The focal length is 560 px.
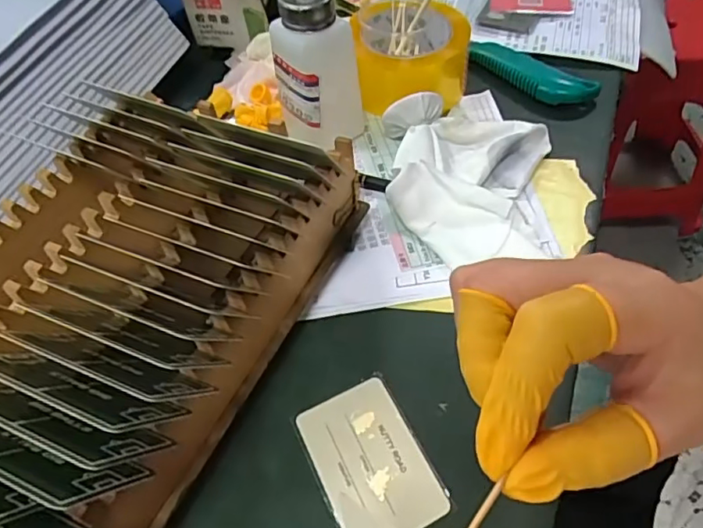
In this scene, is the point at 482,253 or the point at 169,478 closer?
the point at 169,478

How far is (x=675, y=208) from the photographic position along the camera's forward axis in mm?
1195

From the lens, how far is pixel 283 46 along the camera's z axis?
1.335ft

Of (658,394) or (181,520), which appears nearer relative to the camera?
(658,394)

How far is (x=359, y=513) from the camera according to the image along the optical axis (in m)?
0.295

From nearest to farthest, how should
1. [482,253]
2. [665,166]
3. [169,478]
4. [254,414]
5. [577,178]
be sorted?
[169,478], [254,414], [482,253], [577,178], [665,166]

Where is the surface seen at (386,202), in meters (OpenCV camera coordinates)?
(0.027, -0.046, 0.424)

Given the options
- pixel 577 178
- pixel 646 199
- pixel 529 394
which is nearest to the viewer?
pixel 529 394

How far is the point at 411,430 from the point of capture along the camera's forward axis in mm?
322

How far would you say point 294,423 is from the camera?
12.96 inches

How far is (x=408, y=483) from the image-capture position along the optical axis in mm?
303

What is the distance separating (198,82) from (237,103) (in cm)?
8.1

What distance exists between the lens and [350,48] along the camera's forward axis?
1.362ft

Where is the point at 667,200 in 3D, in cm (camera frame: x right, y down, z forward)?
(69.9, -13.9, 118.5)

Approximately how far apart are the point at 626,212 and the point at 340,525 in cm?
112.1

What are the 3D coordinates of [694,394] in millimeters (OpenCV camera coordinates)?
(109, 42, 174)

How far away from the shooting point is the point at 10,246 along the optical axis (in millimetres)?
346

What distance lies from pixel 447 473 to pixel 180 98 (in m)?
0.431

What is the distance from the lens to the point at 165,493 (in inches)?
11.30

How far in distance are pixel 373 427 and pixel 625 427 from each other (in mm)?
174

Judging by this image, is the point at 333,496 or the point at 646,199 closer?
the point at 333,496

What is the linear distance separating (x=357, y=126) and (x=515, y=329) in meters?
0.343
